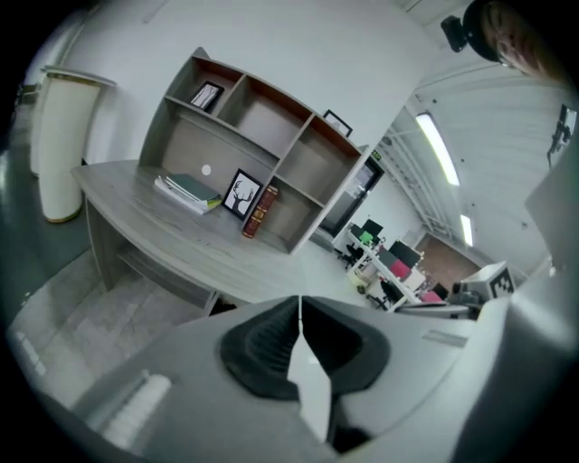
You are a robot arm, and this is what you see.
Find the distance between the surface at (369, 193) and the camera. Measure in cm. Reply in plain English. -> The surface at (369, 193) has a depth from the camera of 381.0 cm.
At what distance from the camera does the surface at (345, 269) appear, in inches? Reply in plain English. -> The distance from the camera to the surface at (345, 269) is 139.2 in.
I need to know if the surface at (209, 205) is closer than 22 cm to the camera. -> no
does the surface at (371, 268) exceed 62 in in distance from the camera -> yes
